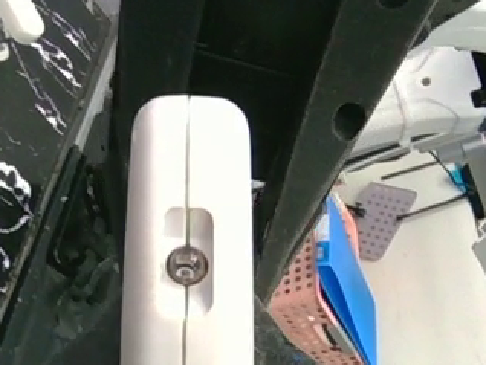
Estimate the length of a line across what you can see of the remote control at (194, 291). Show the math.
Real size: about 1.6 cm
Edge pixels: (123, 291), (252, 291)
Size in pixels = 252 - 123 = 129 px
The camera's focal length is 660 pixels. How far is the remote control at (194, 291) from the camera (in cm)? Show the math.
Distance = focal length * real size / size in pixels = 660 * 1.6 / 129 = 8.2 cm
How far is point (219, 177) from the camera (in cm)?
8.8
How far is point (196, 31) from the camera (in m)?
0.164
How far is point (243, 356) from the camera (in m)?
0.080
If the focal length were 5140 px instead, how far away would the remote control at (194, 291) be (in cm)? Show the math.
Distance = focal length * real size / size in pixels = 5140 * 1.6 / 129 = 63.8 cm
